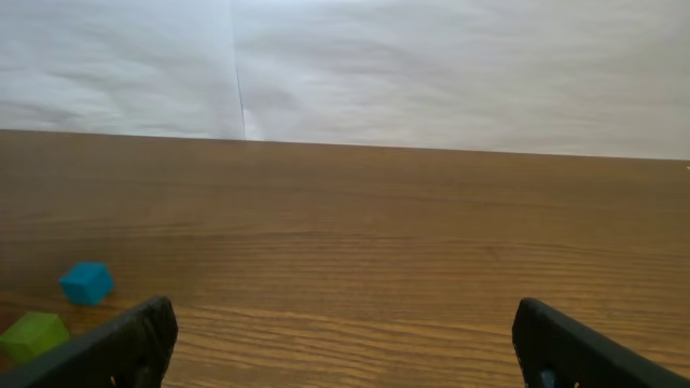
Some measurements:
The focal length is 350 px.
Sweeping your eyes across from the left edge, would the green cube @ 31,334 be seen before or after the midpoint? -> before
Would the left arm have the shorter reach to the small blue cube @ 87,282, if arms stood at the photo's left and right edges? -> yes
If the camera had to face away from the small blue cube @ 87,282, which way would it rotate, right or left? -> right
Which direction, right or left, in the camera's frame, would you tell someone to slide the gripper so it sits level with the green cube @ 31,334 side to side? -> left
